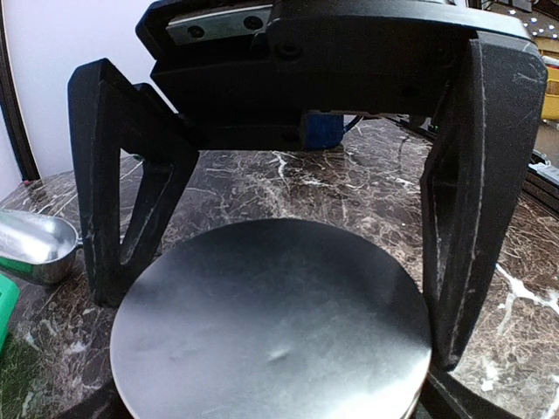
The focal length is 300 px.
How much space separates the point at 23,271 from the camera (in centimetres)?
15.6

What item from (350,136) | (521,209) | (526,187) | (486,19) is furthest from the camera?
(350,136)

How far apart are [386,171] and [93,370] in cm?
30.6

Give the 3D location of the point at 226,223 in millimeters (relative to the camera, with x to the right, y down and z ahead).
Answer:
(-38, 10, 243)

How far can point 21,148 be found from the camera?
467 mm

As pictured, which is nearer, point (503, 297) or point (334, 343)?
point (334, 343)

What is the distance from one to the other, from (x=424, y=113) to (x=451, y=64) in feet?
0.100

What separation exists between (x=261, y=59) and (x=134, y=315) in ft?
0.267

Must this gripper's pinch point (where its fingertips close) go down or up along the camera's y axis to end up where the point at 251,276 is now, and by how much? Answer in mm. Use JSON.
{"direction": "up", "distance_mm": 37}

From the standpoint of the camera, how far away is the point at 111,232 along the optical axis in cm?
8.4

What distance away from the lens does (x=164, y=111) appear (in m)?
0.108

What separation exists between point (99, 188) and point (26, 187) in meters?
0.525

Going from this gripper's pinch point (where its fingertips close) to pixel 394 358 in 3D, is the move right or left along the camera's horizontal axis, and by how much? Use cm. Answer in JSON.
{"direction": "right", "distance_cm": 2.4}

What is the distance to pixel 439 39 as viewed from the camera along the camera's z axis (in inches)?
2.17

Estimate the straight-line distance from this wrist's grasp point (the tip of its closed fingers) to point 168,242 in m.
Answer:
0.161

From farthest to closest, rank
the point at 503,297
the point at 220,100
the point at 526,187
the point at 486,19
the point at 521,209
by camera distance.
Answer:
the point at 526,187 → the point at 521,209 → the point at 503,297 → the point at 220,100 → the point at 486,19

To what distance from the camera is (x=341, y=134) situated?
382 mm

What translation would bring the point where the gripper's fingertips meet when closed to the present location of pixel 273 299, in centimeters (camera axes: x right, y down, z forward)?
(-0.2, -3.2, -2.1)

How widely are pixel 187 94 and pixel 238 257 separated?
0.210ft

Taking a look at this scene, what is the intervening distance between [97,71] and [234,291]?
0.077 meters

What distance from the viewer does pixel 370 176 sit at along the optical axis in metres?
0.293

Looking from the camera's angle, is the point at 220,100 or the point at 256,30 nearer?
the point at 256,30

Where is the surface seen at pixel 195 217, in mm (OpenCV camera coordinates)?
(-68, 6, 256)

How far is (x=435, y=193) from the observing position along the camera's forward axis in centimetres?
9.0

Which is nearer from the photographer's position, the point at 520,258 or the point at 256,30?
the point at 256,30

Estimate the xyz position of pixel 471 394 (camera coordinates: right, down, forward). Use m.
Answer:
(0.051, 0.047, 0.055)

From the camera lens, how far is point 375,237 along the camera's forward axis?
20.4cm
